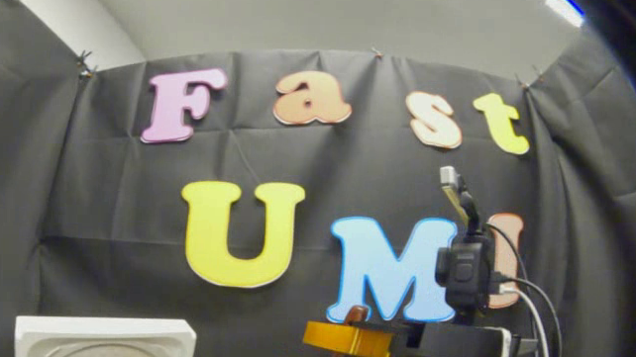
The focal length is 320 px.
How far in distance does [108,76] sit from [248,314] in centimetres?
116.0

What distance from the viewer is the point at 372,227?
874mm

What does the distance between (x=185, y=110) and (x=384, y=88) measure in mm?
709

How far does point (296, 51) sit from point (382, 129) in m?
0.485

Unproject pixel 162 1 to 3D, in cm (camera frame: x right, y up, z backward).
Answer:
(-94.8, 160.1, -186.2)

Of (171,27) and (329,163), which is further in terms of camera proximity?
(171,27)

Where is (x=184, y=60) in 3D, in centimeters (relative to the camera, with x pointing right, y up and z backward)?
(-47.4, 55.8, -111.5)

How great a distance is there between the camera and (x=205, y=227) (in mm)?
825

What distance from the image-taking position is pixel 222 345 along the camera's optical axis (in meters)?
0.705

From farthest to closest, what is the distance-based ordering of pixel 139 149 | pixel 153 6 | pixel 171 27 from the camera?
pixel 171 27 → pixel 153 6 → pixel 139 149

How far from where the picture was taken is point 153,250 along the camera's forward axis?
0.775 meters

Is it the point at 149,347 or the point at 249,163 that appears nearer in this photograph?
the point at 149,347

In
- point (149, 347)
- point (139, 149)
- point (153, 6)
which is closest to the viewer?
point (149, 347)

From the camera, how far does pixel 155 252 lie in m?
0.773

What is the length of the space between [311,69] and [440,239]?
0.774 m

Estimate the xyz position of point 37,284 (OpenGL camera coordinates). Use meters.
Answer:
(-0.864, -0.358, -0.644)

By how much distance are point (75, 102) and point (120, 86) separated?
204 millimetres

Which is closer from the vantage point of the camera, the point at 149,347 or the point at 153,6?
the point at 149,347

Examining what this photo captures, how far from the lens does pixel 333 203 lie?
0.900 metres

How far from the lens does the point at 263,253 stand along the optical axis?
0.816 m

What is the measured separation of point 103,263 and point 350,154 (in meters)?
0.834

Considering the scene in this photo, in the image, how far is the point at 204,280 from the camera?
0.764 metres

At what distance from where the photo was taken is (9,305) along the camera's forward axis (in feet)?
1.664
